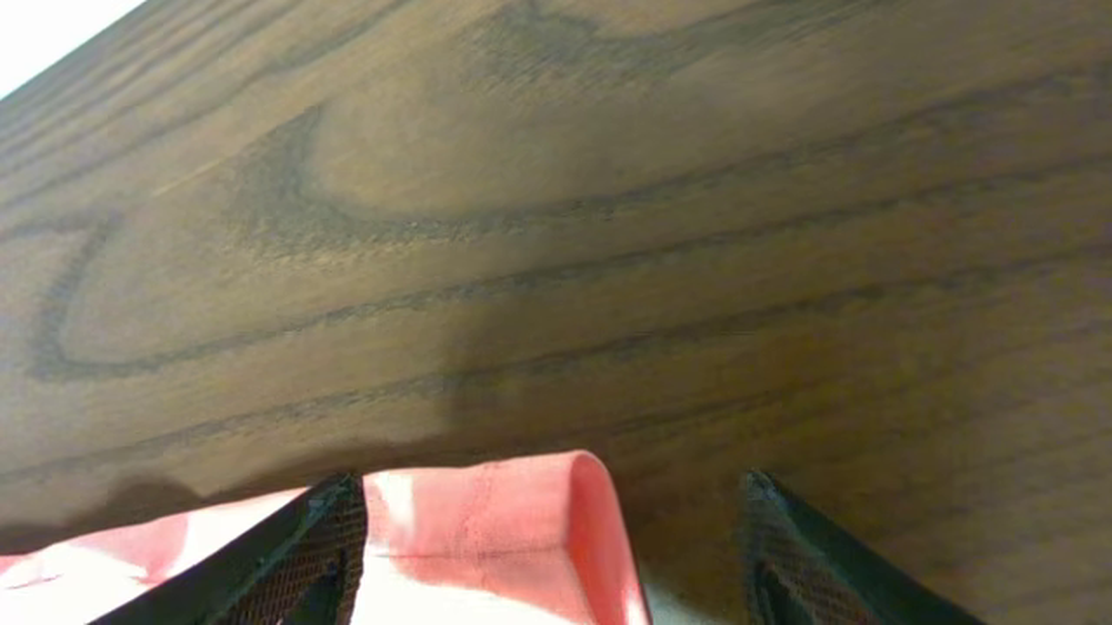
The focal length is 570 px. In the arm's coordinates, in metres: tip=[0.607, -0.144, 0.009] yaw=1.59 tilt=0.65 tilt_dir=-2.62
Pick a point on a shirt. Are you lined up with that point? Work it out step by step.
Shirt: pixel (504, 519)
Going straight down, the gripper lands at: (553, 514)
Gap right in the image ≈ -0.010 m
Gap up in the image ≈ -0.002 m
Image right, in the arm's axes = (cos(yaw), sin(yaw)) = (cos(1.59), sin(1.59)) = (-0.019, 1.000)
Image up, in the arm's axes = (-sin(yaw), cos(yaw)) = (-1.000, -0.019)
Move = gap right * image right + gap up * image up = -0.010 * (-0.019, 1.000) + (-0.002) * (-1.000, -0.019) = (0.002, -0.010) m
New position = tip + move = (0.607, -0.144) + (0.002, -0.010) = (0.609, -0.154) m
Length of the move = sqrt(0.002^2 + (-0.010)^2) = 0.010 m
Lined up (within 0.02 m)? 0.010 < 0.02, so yes
